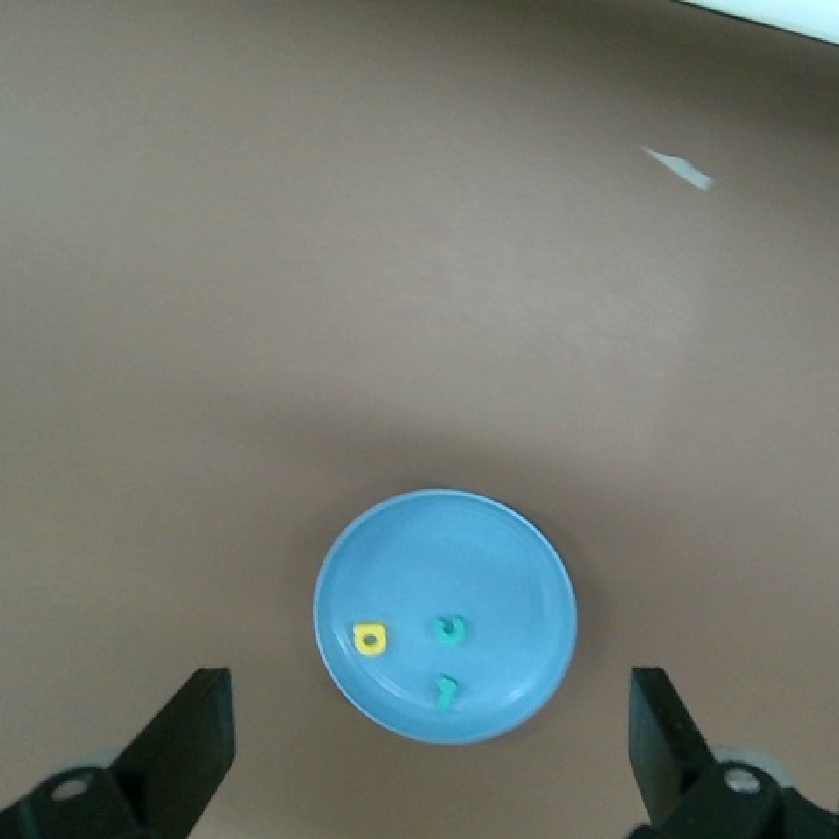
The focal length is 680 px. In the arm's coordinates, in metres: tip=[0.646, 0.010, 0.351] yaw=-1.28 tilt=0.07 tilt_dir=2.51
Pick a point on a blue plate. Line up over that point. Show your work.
Blue plate: pixel (444, 598)
Going straight down, the gripper lands at: (489, 446)
Gap right in the image ≈ -0.037 m
Gap up in the image ≈ -0.119 m
Image right, in the arm's axes = (cos(yaw), sin(yaw)) = (cos(-1.28), sin(-1.28)) = (0.287, -0.958)
Image up, in the arm's axes = (-sin(yaw), cos(yaw)) = (0.958, 0.287)
Move = gap right × image right + gap up × image up = -0.037 × (0.287, -0.958) + (-0.119) × (0.958, 0.287) = (-0.125, 0.001) m
Target = tip + move = (0.646, 0.010) + (-0.125, 0.001) = (0.521, 0.011) m
Distance to move = √((-0.125)² + 0.001²) = 0.125 m
Lined up before moving (within 0.02 m)? 0.125 ≥ 0.02, so no
